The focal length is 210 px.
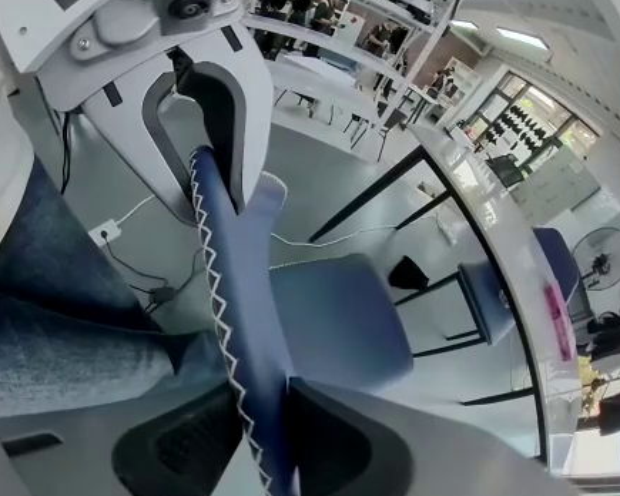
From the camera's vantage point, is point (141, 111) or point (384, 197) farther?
point (384, 197)

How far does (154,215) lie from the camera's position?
938 mm

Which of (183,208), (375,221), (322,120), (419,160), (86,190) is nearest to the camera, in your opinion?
(183,208)

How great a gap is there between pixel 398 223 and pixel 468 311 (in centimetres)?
86.6

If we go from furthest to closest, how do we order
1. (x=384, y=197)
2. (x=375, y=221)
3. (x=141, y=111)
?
(x=384, y=197)
(x=375, y=221)
(x=141, y=111)

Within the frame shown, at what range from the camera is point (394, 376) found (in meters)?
0.54

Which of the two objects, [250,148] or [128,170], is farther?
[128,170]

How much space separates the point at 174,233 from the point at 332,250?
0.87 m

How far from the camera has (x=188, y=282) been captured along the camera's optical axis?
2.810 ft

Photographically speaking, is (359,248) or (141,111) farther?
(359,248)

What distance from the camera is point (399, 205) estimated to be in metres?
1.78

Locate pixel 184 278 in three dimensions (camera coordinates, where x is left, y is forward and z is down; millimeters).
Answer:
(564, 858, 130)

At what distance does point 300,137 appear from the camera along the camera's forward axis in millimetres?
1746

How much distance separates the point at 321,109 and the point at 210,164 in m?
2.76

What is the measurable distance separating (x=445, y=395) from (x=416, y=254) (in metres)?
0.96

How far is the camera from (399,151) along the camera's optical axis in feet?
10.61

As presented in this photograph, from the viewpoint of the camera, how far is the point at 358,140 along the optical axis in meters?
2.41

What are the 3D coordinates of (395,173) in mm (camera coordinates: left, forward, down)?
(-317, 783, -277)

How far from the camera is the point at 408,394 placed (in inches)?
39.17

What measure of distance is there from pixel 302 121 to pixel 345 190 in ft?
4.50

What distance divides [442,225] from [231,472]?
7.460ft

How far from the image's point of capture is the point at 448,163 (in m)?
0.60

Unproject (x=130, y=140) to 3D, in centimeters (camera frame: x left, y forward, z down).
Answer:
(9.2, 8.7, -6.2)
